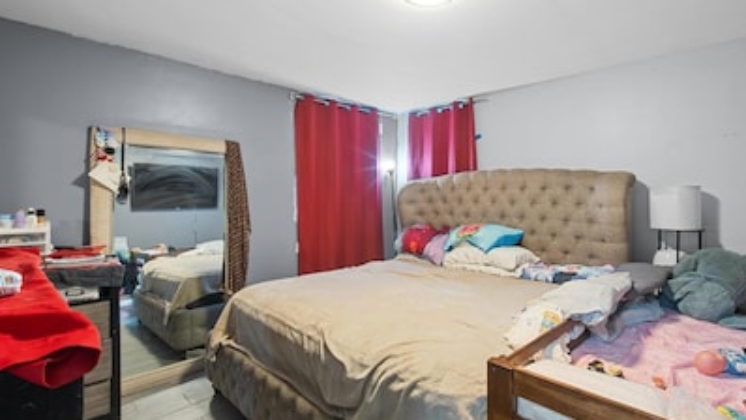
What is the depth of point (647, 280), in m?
2.105
